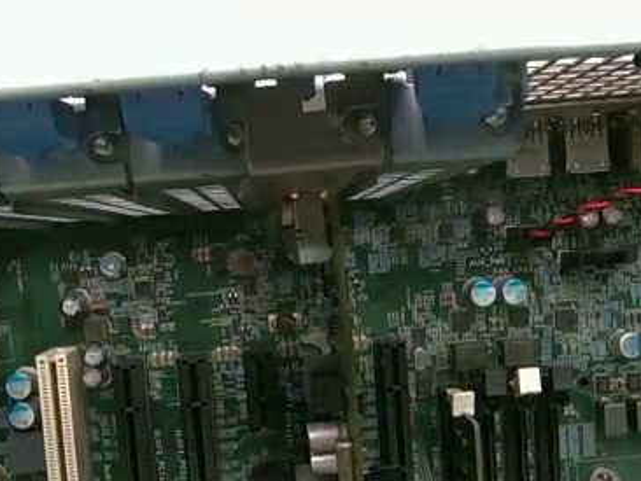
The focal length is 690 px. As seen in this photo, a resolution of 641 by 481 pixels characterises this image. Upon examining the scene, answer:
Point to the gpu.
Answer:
[349,431]

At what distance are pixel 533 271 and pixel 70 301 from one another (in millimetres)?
143

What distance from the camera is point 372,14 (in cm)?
6.7

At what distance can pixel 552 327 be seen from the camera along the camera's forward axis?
8.69 inches

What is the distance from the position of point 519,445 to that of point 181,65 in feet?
0.610

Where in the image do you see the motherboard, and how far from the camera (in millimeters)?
[578, 289], 222 millimeters

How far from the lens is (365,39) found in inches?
2.66

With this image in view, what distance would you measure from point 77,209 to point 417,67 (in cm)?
9.9

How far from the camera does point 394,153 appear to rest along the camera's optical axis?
0.359ft

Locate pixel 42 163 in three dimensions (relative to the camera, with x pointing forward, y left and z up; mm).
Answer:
(105, 43, 12)

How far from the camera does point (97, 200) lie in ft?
0.429

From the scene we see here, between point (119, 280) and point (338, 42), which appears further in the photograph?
point (119, 280)

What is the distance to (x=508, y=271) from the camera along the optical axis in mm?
220

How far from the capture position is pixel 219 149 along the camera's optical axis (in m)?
0.108

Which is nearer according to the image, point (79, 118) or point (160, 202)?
point (79, 118)

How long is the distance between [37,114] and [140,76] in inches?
1.33

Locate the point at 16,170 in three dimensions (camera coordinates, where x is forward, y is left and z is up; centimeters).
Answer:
(10.5, 4.7, 1.1)

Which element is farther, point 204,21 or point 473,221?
point 473,221

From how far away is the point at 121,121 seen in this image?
0.104 meters
